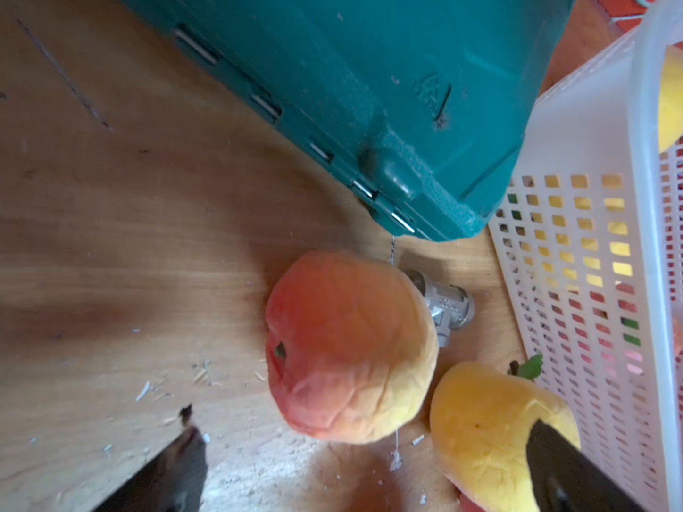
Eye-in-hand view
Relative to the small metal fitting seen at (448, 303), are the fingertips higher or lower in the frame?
In the frame, the fingertips appear lower than the small metal fitting seen at (448, 303).

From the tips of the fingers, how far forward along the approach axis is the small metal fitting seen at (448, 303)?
Looks like 3.7 in.

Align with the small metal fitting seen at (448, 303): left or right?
Easy: right.

